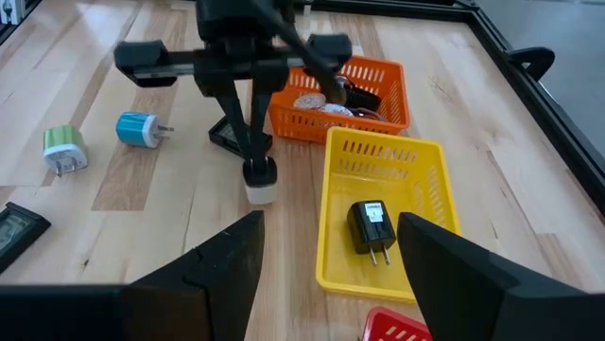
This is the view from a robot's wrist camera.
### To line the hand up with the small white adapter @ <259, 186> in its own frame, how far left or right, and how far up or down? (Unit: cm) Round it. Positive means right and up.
-5, -5

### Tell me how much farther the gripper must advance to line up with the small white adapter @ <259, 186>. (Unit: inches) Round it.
6

